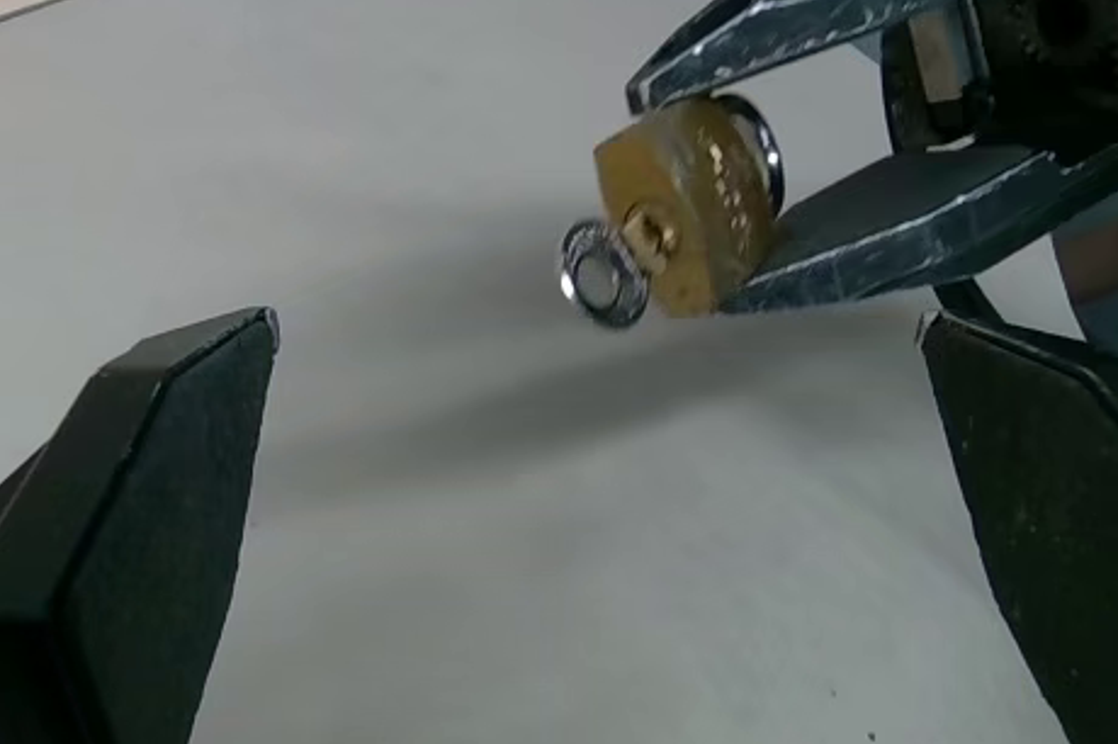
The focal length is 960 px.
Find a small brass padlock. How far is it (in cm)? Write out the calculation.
Position in the image: (691, 176)
Edge pixels: (673, 105), (673, 314)
Apparent size = 314 - 105 = 209 px
Actual size ≈ 2.6 cm
Depth = focal length × actual size / apparent size = 960 × 2.6 / 209 = 11.9 cm
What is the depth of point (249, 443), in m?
0.095
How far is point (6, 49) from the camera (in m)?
0.226
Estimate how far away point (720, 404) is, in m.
0.283
